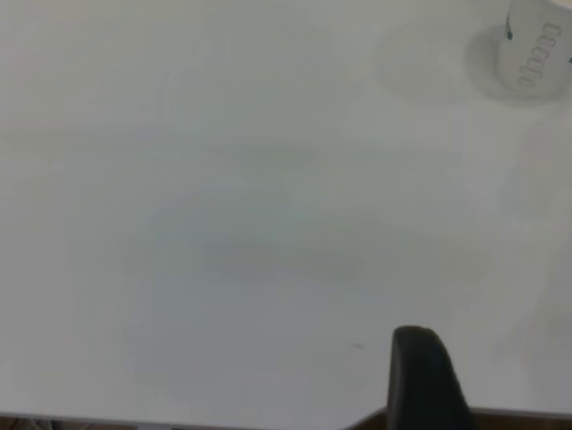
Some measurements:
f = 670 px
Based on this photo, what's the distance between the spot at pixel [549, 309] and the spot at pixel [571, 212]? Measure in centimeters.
8.2 cm
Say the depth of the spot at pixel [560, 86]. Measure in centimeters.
54.3 cm
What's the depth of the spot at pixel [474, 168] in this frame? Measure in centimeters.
52.7 cm
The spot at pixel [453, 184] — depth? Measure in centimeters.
52.1 cm
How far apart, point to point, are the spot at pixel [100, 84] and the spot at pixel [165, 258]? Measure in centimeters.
17.2 cm
